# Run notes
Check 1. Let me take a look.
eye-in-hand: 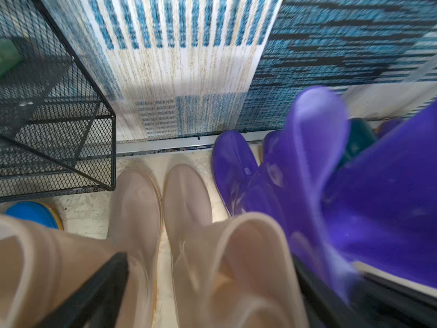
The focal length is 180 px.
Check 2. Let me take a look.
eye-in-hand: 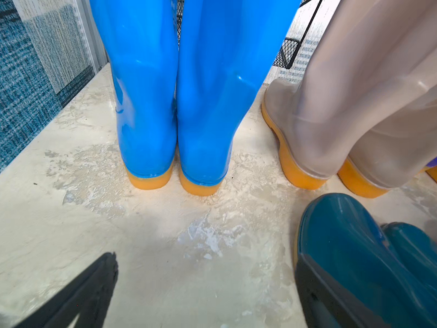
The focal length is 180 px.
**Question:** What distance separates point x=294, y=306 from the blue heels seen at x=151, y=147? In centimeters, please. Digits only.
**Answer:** 19.4

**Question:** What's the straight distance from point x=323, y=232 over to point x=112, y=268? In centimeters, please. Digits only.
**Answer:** 18.1

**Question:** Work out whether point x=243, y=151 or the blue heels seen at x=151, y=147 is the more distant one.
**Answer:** point x=243, y=151

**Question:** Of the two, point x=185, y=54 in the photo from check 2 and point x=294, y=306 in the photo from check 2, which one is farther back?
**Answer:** point x=294, y=306 in the photo from check 2

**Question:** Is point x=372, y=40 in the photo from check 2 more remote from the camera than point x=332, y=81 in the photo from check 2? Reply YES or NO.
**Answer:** NO

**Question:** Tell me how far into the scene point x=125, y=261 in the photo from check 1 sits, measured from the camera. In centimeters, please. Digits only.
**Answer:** 8.7

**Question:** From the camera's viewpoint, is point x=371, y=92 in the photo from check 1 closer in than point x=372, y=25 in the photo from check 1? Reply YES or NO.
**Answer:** NO

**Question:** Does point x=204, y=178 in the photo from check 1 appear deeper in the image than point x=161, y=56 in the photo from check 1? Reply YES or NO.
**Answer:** YES

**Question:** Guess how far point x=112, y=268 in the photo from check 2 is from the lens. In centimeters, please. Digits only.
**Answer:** 8.6

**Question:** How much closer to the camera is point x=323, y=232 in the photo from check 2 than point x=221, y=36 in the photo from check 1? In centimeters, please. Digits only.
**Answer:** 4.0

